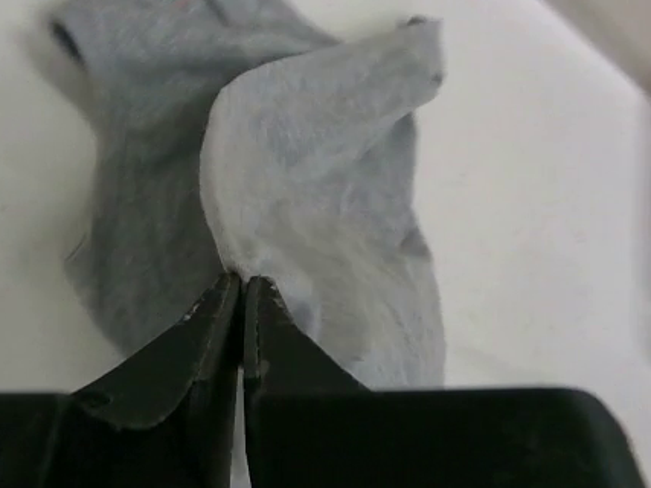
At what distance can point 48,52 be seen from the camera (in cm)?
31.7

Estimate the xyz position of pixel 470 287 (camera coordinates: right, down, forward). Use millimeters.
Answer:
(118, 35, 506)

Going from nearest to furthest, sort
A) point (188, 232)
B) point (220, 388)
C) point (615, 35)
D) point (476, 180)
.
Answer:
point (220, 388) → point (188, 232) → point (476, 180) → point (615, 35)

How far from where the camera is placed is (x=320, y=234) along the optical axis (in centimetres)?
37.6

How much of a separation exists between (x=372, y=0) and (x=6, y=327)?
14.69 inches

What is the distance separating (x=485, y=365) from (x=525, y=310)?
75mm

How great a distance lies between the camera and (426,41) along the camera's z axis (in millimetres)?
488

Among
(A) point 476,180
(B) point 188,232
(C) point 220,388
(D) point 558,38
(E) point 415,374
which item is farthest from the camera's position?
(D) point 558,38

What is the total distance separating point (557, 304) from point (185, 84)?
40.4cm

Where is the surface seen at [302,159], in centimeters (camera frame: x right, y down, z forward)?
(-1.5, -5.4, 37.6)

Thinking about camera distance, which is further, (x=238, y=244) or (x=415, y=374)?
(x=415, y=374)

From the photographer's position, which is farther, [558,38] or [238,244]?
[558,38]

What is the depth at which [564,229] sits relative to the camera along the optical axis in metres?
0.605

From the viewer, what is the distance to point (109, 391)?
0.075 m

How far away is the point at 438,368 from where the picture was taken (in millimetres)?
430

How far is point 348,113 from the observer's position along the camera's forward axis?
0.409 meters

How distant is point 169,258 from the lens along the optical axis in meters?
0.326

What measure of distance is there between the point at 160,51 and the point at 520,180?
365 millimetres

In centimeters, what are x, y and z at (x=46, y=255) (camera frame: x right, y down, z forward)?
(-14.8, 0.6, 30.2)

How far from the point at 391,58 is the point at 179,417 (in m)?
0.422

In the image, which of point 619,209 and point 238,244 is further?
point 619,209

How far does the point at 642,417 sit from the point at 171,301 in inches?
20.94

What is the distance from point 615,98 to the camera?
2.340 ft
